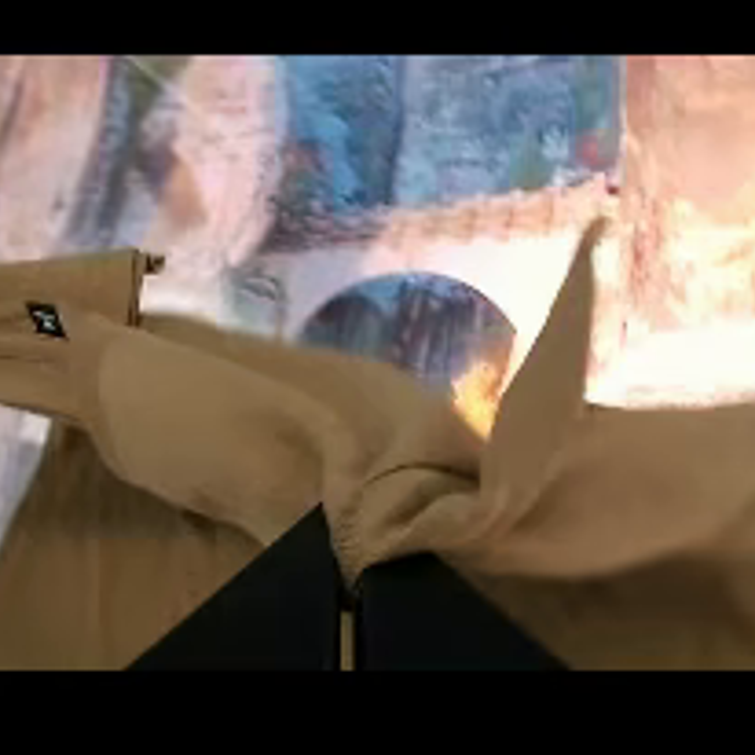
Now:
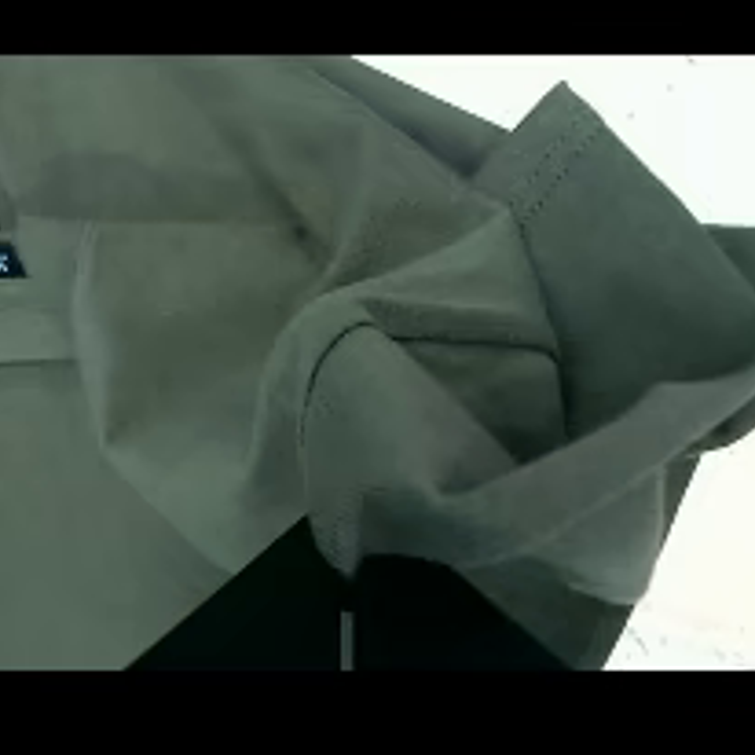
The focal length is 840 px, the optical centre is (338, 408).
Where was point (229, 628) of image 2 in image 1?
on the gripper
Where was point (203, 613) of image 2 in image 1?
on the gripper
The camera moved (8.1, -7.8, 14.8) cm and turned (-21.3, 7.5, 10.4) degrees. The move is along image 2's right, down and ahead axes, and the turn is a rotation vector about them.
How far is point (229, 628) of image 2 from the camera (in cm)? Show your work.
Match in image 1: it moves with the camera, so can't triangulate
Estimated depth ≈ 13.0 cm
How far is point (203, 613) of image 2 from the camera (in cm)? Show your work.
Match in image 1: it moves with the camera, so can't triangulate
Estimated depth ≈ 13.2 cm
